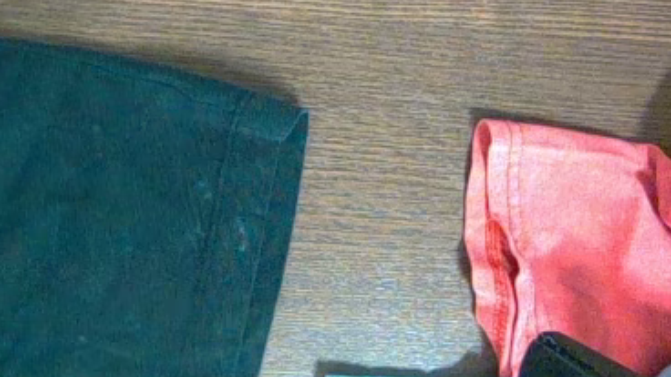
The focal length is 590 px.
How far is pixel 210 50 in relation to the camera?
25.4 cm

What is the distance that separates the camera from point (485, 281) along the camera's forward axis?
271 millimetres

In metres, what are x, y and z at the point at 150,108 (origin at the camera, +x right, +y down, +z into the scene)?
(-0.079, -0.034, 0.243)

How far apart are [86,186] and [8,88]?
5.4cm

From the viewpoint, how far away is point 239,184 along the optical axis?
0.252m

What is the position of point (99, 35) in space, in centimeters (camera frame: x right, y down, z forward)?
(-10.3, -6.7, 24.4)

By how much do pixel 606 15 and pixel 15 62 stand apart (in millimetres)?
272

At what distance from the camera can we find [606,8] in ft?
0.971

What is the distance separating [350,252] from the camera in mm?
265

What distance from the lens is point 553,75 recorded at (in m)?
0.289

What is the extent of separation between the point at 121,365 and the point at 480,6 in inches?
8.90

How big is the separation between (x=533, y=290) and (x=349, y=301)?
0.078 metres

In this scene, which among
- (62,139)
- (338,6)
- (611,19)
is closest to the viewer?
(62,139)

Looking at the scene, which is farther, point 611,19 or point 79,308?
point 611,19

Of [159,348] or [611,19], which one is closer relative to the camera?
[159,348]

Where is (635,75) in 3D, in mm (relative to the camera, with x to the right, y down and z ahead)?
(139, -54, 298)

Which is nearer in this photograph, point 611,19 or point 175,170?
point 175,170

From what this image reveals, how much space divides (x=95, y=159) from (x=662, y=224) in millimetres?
249

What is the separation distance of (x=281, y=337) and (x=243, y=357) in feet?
0.060

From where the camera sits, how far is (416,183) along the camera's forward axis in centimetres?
27.3

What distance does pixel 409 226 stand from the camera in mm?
271

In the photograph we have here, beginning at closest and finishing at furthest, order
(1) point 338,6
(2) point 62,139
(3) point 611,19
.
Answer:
(2) point 62,139 → (1) point 338,6 → (3) point 611,19

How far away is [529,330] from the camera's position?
0.270m
